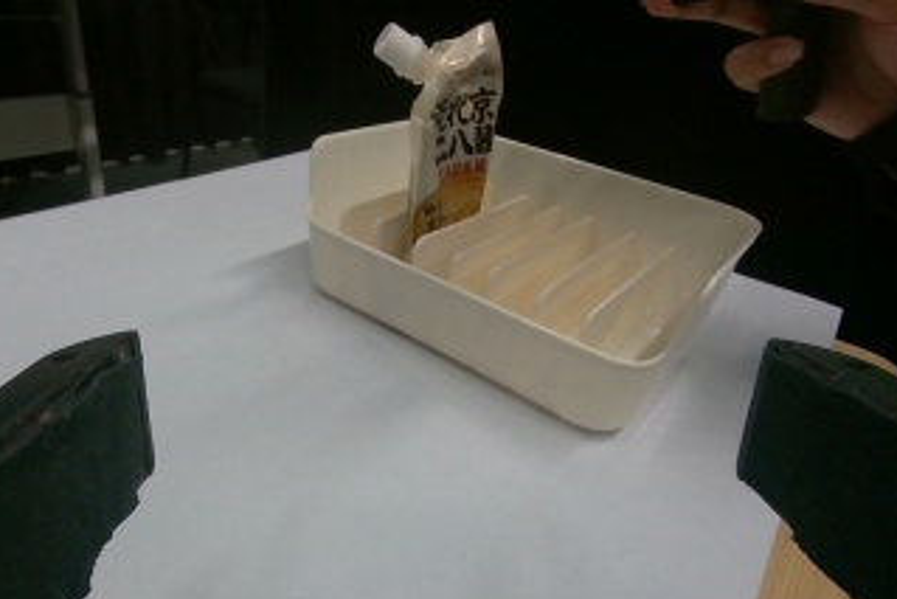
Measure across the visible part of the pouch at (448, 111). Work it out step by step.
Physical size: about 9.5 cm
Opposite edges: (436, 44), (467, 215)
Size in pixels = sqrt((467 - 436)^2 + (215 - 44)^2) = 174 px
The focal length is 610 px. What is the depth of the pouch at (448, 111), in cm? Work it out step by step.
Distance from the camera = focal length * physical size / size in pixels = 610 * 9.5 / 174 = 33.3 cm
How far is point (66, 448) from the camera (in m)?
0.064
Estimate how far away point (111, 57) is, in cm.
205.2
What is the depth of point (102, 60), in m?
2.041
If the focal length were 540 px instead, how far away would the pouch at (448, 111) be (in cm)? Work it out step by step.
Distance from the camera = focal length * physical size / size in pixels = 540 * 9.5 / 174 = 29.5 cm
